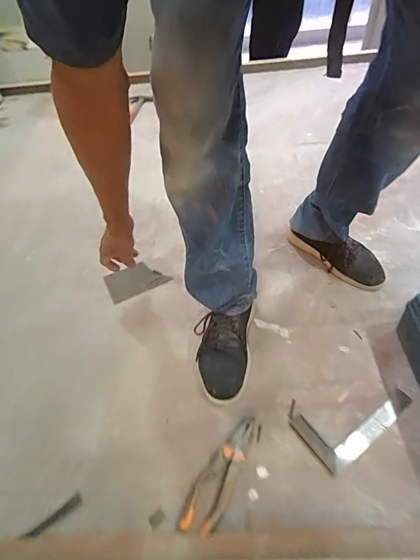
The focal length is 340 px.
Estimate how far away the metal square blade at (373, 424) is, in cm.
58.8
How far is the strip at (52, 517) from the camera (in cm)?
52.4
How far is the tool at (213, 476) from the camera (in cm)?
55.3
